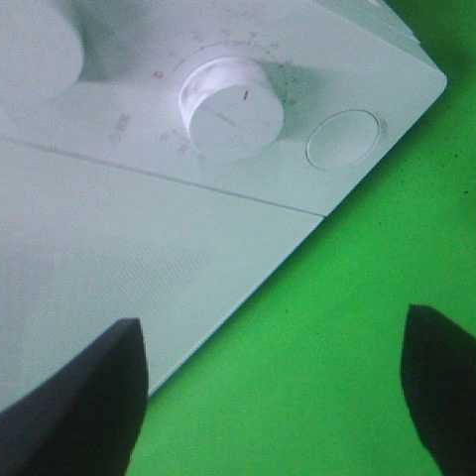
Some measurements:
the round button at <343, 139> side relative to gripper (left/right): Right
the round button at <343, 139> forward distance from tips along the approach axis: 12.0 cm
